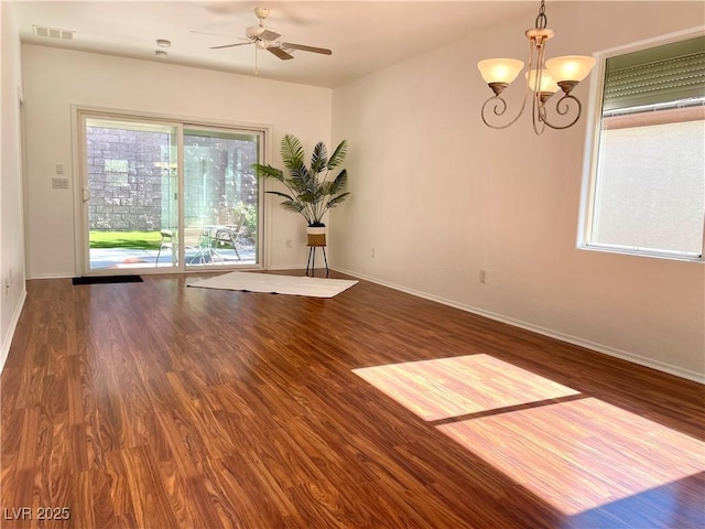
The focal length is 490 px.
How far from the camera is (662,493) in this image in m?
1.87

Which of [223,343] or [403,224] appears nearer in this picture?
[223,343]

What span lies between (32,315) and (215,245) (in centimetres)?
311

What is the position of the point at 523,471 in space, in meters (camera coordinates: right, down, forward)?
(0.70, 0.84, 1.99)

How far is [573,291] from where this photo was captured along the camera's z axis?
390 cm

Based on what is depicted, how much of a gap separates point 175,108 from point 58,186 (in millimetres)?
1749

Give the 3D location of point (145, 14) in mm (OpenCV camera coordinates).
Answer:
(-1933, -2335, 4590)

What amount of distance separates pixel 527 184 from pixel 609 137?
753 mm

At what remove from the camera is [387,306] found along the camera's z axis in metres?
5.03

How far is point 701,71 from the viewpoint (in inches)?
125

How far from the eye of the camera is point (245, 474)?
1905 millimetres

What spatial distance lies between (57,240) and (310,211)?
11.0 feet

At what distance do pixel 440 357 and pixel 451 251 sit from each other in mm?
1939

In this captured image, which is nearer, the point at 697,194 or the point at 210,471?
the point at 210,471

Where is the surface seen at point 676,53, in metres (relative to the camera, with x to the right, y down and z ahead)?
(2.18, -1.41, 3.29)

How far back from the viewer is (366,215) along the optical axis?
676cm

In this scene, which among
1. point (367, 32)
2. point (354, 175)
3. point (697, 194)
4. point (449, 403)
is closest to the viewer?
point (449, 403)

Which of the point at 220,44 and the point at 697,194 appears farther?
the point at 220,44

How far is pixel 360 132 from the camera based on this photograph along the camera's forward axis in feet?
22.3

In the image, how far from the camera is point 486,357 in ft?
11.4

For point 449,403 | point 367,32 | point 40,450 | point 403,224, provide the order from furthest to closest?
point 403,224 > point 367,32 > point 449,403 > point 40,450

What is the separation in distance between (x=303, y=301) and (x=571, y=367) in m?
2.75

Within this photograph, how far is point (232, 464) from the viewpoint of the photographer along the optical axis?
1971 millimetres
